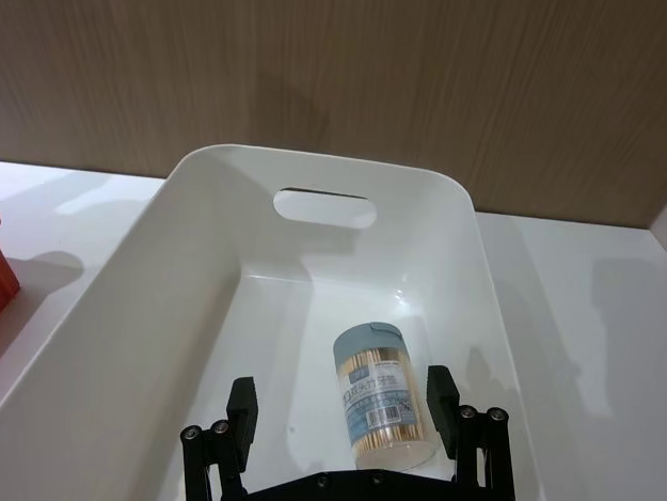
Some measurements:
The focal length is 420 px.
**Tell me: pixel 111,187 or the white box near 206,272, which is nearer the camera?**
The white box near 206,272 is closer to the camera.

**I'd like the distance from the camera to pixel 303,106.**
Looks like 404 millimetres.

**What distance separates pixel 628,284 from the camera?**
It's about 403 millimetres away.

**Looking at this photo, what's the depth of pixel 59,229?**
I'd estimate 395 millimetres.

